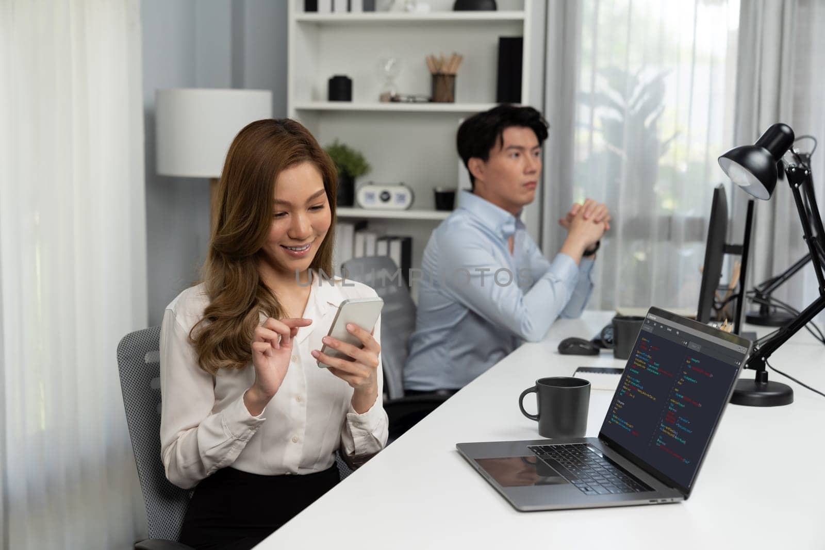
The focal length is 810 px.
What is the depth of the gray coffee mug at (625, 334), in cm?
202.9
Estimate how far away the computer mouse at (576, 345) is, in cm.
210.2
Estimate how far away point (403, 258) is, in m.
3.60
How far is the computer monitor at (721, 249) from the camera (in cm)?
190.6
